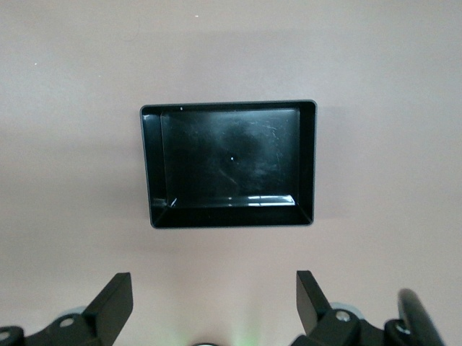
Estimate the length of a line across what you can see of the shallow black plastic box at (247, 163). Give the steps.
Real size ≈ 33.8 cm
Edges: (146, 167), (313, 162)
Size in the image = √((313 − 146)² + (167 − 162)²) = 167 px
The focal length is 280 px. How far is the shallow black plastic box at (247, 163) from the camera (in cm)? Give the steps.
Depth = focal length × real size ÷ size in the image = 280 × 33.8 ÷ 167 = 56.7 cm
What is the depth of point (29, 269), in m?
0.712
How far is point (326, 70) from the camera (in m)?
0.575
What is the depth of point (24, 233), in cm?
69.0
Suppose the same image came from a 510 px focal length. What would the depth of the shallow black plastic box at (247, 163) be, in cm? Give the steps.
Depth = focal length × real size ÷ size in the image = 510 × 33.8 ÷ 167 = 103.2 cm
